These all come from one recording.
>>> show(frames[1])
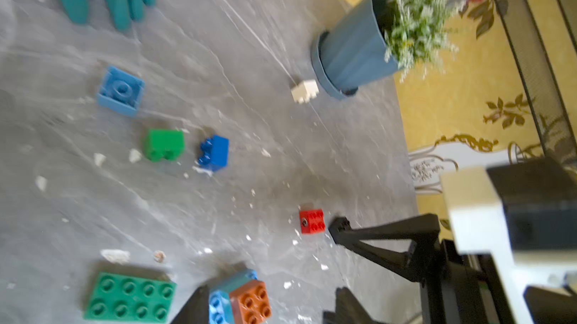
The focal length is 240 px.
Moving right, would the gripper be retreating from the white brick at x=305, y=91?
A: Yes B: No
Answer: B
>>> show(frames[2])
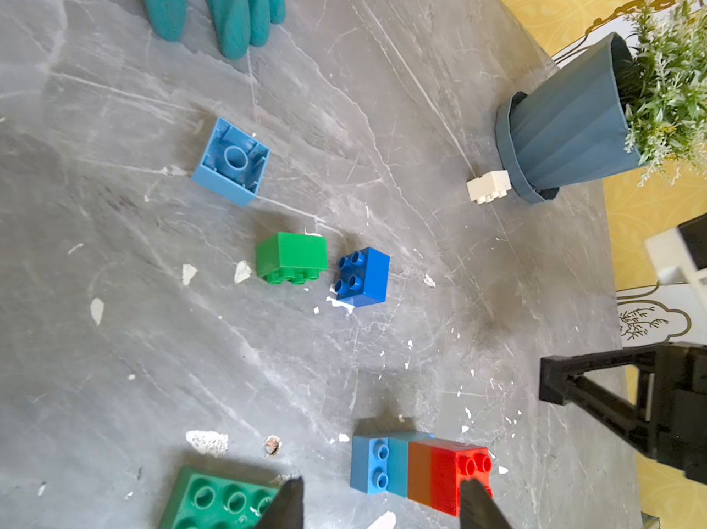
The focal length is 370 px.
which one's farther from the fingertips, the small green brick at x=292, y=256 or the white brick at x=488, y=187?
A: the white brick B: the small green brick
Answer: A
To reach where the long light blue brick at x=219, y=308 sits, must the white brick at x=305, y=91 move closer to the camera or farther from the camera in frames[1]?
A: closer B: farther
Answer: A
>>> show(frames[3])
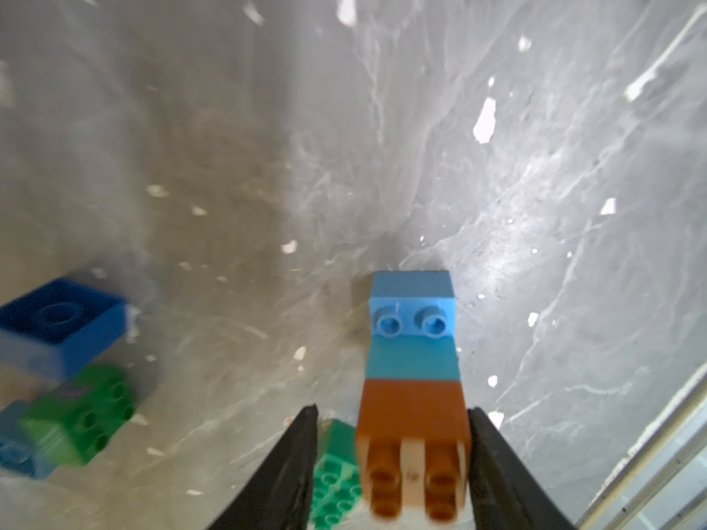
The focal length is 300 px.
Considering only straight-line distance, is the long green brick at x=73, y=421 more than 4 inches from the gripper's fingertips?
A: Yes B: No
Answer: A
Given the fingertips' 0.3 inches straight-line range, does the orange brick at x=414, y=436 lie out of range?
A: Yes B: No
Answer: A
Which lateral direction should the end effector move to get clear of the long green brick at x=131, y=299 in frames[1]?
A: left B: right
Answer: B
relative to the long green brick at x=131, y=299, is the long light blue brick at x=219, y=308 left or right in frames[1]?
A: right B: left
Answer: A
